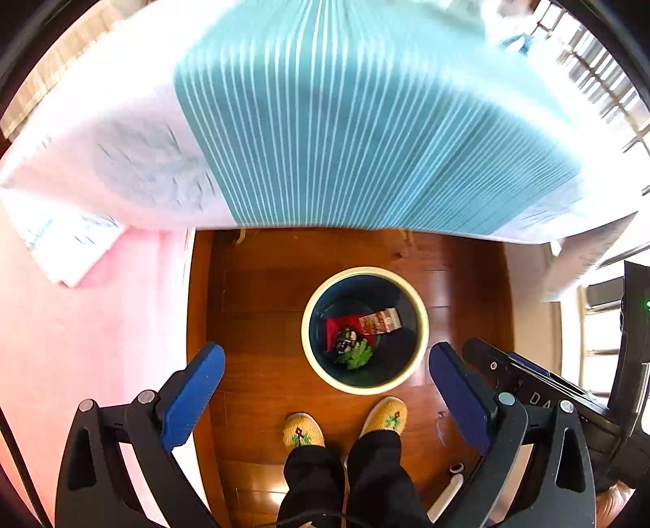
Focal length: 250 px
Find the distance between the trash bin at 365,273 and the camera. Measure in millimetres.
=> 472
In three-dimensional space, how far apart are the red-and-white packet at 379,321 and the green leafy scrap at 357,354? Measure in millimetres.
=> 108
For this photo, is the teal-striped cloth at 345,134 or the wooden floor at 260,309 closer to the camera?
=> teal-striped cloth
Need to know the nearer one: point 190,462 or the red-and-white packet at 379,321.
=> point 190,462
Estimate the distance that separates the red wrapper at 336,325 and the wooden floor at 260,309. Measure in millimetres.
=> 212
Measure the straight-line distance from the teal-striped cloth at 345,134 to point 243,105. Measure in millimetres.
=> 47
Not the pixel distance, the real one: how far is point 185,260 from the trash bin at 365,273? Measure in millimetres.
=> 331
